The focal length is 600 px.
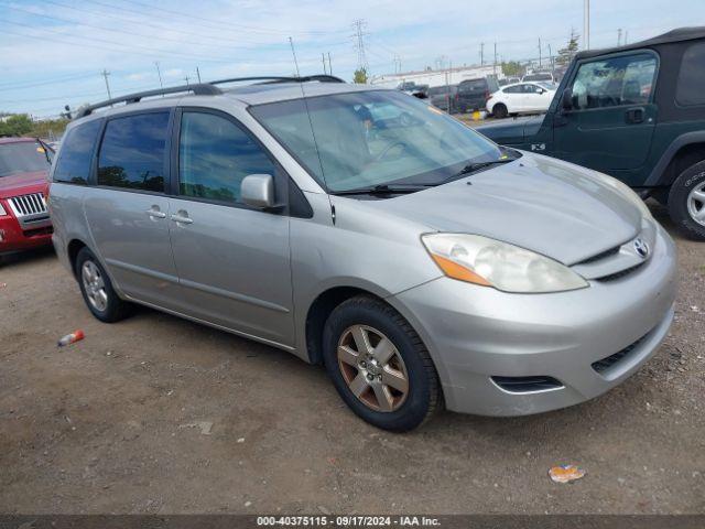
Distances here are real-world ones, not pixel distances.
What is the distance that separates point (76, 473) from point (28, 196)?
19.7 feet

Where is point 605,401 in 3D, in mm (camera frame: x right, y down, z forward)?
(1346, 730, 3188)

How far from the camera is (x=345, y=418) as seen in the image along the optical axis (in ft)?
11.0

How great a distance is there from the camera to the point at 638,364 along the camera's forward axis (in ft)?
9.28

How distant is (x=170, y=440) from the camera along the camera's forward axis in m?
3.35

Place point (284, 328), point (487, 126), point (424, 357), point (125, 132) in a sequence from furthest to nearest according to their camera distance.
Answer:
point (487, 126) > point (125, 132) > point (284, 328) > point (424, 357)

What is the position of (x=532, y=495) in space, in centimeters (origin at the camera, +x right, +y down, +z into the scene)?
(78, 100, 260)

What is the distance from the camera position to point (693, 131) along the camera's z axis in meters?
5.50

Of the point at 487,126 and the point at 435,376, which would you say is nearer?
the point at 435,376

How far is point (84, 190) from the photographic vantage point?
4930mm

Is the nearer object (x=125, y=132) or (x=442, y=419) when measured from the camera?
(x=442, y=419)

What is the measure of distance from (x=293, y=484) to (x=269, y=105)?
2169 mm

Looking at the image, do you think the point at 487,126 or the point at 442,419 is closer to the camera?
the point at 442,419

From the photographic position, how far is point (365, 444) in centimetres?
308

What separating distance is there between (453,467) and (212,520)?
1131mm

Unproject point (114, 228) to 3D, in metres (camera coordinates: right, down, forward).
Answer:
(-1.82, -0.27, 4.57)

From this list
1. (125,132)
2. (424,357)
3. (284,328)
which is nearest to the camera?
(424,357)

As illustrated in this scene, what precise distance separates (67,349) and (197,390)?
5.49 ft

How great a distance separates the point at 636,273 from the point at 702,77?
144 inches

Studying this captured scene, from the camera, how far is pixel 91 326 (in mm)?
5383

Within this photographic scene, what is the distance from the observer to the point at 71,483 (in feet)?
10.1

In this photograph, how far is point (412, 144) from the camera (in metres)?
3.77

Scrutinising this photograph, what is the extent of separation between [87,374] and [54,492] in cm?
146
